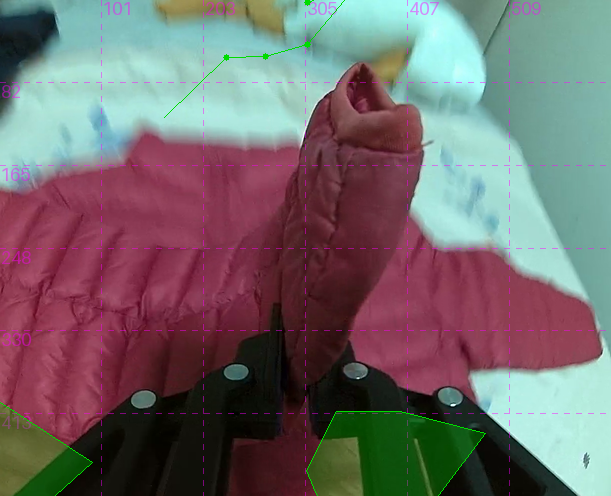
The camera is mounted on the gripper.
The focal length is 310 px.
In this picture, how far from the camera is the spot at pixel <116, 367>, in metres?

0.153 metres

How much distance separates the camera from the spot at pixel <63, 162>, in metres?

0.266 metres

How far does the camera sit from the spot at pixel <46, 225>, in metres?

0.173 metres

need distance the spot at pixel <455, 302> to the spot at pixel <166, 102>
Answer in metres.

0.442 metres

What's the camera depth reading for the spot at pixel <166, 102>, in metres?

0.368 metres

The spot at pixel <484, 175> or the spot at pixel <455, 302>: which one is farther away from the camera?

the spot at pixel <484, 175>

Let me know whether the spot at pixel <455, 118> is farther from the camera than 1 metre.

no

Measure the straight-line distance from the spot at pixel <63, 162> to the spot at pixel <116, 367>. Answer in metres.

0.266 metres

